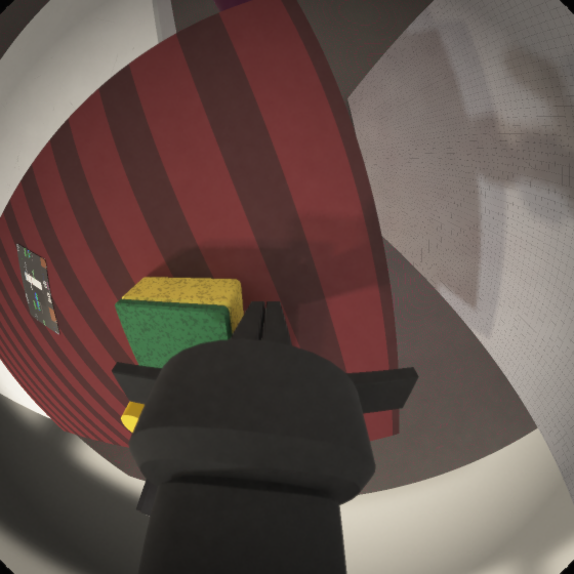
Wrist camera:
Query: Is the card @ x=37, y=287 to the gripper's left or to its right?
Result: left
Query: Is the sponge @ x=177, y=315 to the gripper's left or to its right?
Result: left
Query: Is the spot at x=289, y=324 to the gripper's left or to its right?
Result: right
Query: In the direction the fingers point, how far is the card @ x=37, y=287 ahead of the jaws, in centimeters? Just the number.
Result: 2.4
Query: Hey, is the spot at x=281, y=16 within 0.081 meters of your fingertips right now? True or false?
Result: false
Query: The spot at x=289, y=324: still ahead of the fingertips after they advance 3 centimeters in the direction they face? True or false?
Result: false
